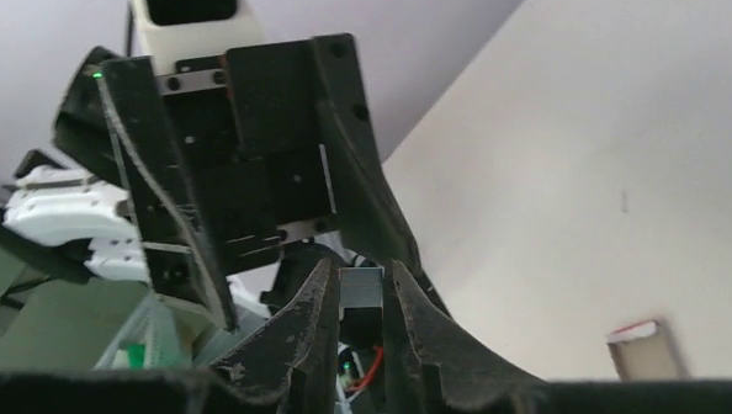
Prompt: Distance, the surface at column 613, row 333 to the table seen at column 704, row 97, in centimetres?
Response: It's about 21.7 cm.

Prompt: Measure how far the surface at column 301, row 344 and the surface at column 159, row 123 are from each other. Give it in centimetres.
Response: Just about 15.3 cm.

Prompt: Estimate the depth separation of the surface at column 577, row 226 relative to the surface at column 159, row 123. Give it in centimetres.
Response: My estimate is 27.0 cm.

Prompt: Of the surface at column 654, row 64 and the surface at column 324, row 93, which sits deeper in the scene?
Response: That would be the surface at column 654, row 64.

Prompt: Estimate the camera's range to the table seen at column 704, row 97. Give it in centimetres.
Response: Depth: 44.6 cm.

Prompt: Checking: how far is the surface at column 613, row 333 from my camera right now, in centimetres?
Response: It's roughly 40.8 cm from the lens.

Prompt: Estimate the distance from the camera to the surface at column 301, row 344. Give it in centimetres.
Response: Estimated at 8.7 cm.

